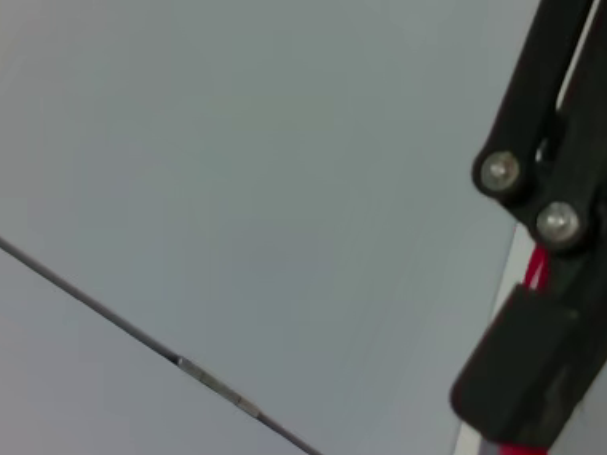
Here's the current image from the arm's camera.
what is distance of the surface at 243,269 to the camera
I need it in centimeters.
39.9 centimeters
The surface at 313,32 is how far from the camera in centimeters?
43.1 centimeters
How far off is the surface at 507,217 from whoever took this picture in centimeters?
51.3 centimeters
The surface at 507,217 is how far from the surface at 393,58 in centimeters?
10.9 centimeters
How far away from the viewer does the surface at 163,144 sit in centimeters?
37.6 centimeters
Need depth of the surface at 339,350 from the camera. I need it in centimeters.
43.1 centimeters
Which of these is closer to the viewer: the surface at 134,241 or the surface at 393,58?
The surface at 134,241
